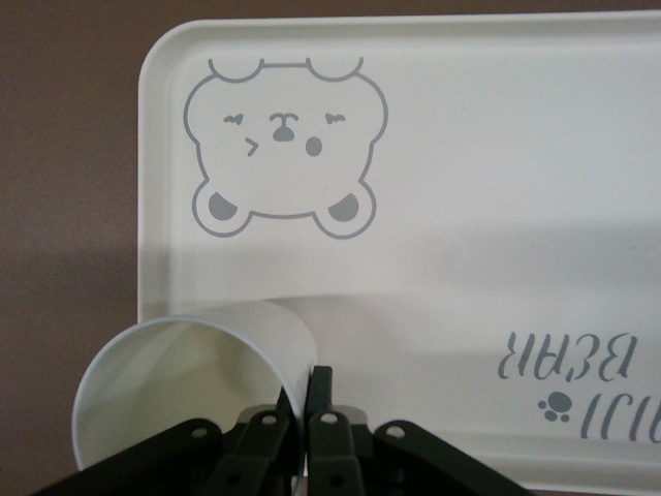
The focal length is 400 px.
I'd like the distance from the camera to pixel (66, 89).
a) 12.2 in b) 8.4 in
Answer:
b)
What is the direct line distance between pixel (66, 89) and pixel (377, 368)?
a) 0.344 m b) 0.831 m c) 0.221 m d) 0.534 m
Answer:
c)
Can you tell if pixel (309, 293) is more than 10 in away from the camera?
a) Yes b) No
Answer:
b)
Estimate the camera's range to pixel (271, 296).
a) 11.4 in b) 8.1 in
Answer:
b)
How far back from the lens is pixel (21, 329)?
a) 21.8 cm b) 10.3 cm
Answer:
a)
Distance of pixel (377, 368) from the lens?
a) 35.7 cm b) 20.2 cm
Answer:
b)
